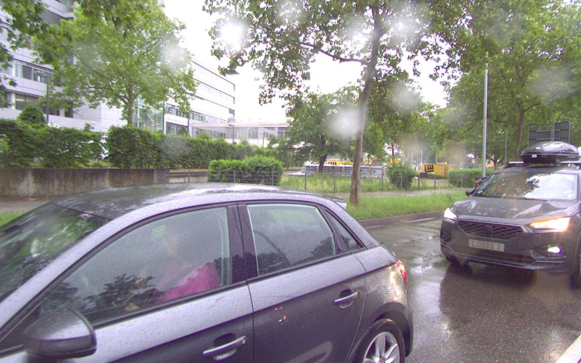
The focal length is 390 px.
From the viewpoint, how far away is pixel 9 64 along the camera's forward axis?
303 inches

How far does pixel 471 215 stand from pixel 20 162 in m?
18.7

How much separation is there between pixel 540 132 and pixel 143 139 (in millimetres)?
28481

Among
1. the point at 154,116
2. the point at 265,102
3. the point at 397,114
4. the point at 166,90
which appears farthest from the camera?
the point at 154,116

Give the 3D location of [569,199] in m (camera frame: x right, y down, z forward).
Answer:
(4.01, 0.24, 5.65)

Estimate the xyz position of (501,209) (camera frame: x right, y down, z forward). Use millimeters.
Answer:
(2955, 371, 5500)

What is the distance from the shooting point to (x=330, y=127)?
108 ft

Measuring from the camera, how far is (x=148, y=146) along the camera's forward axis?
1863 centimetres

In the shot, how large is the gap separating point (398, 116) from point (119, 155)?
1252cm

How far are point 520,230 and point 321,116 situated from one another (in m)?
28.4

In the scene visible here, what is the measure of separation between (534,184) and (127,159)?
15659mm

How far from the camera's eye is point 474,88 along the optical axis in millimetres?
23115

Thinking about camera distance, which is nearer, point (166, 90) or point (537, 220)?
point (537, 220)

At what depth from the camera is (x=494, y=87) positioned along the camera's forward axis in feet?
76.6

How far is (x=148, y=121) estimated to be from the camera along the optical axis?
63990mm

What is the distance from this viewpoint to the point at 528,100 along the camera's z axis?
77.4ft

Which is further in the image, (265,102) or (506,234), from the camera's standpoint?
(265,102)

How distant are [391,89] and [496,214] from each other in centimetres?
1211

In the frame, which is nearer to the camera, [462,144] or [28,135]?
[28,135]

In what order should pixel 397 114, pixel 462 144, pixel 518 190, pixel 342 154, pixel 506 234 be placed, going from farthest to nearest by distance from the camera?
pixel 462 144, pixel 342 154, pixel 397 114, pixel 518 190, pixel 506 234

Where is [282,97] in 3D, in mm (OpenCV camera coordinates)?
(-307, -3179, 15120)

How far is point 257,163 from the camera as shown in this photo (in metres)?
21.8

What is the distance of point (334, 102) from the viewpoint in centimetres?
3545
